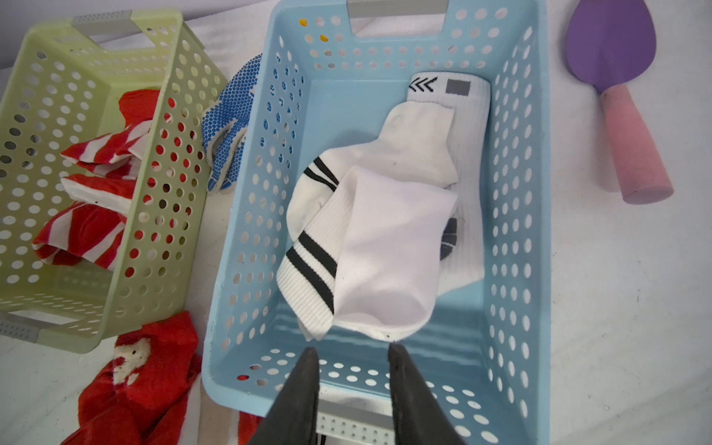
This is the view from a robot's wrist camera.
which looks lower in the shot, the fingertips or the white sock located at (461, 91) The fingertips
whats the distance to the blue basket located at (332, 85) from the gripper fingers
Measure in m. 0.267 metres
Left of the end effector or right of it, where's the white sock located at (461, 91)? Right
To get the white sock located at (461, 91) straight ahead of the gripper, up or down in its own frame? Up
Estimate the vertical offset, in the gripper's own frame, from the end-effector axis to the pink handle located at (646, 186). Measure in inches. Up 1.0 inches
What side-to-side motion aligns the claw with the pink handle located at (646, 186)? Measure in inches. Right 8.4 inches
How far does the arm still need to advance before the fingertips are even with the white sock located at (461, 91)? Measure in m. 0.204 metres
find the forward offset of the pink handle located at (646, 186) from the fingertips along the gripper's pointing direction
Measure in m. 0.112 metres
